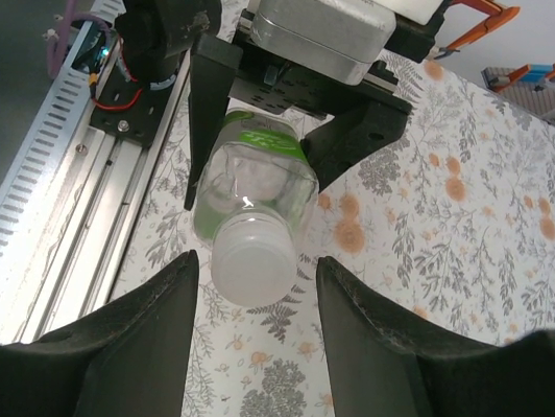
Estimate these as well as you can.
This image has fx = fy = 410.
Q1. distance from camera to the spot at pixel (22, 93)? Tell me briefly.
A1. Approximately 422 mm.

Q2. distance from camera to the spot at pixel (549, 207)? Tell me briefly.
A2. Approximately 726 mm.

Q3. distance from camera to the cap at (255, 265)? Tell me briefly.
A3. Approximately 140 mm.

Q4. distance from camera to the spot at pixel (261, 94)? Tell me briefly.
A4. Approximately 238 mm.

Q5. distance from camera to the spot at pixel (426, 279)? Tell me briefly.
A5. Approximately 566 mm.

